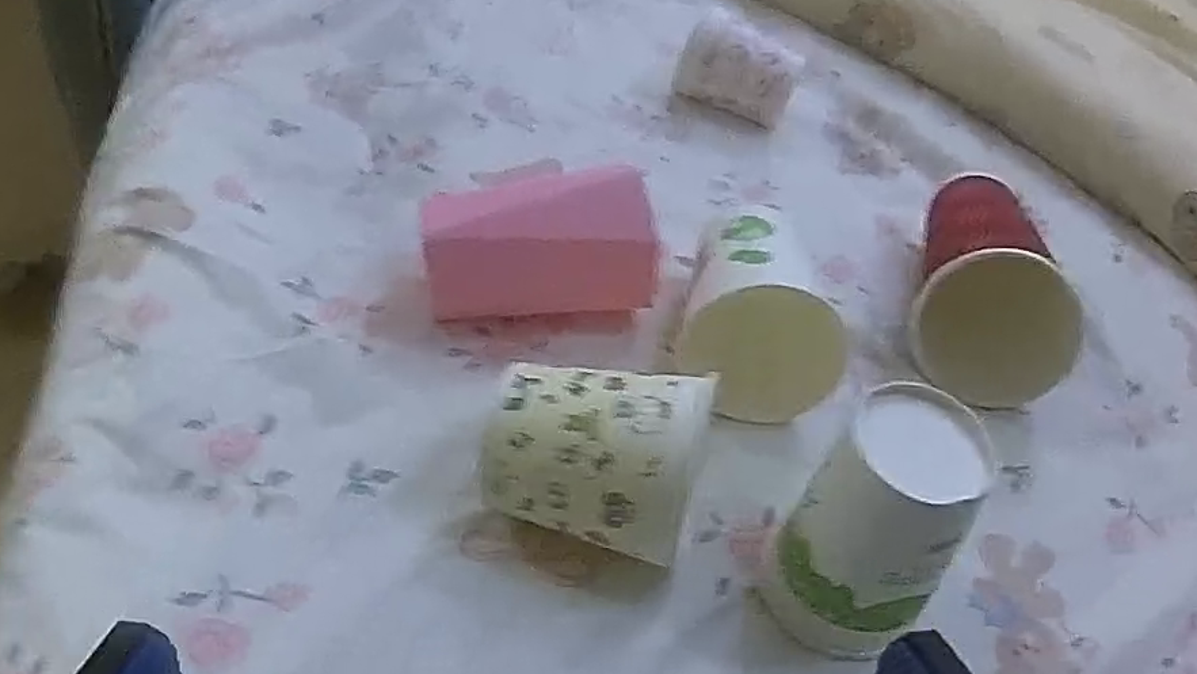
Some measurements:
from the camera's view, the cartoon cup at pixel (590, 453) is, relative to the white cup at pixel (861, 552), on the left.
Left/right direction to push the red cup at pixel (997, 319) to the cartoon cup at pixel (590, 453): left.
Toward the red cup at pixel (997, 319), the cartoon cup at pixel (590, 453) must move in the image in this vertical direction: up.
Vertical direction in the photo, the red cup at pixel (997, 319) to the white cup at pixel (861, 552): down.
